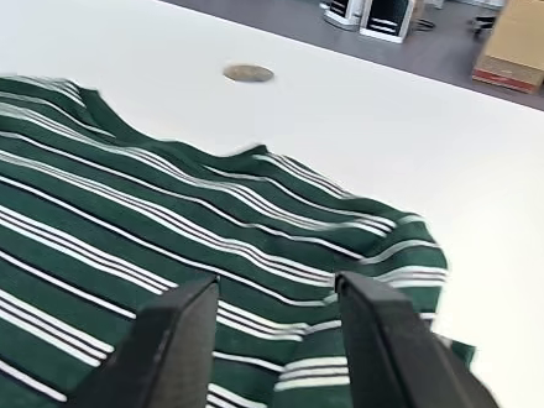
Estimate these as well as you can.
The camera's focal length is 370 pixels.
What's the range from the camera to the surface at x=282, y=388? 13.6 centimetres
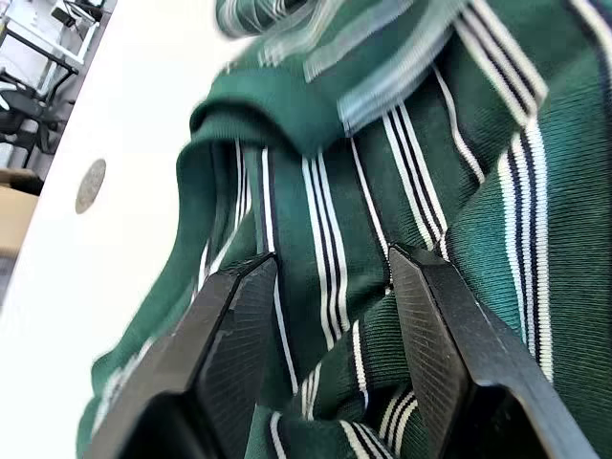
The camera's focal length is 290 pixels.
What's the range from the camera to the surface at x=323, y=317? 11.1 centimetres
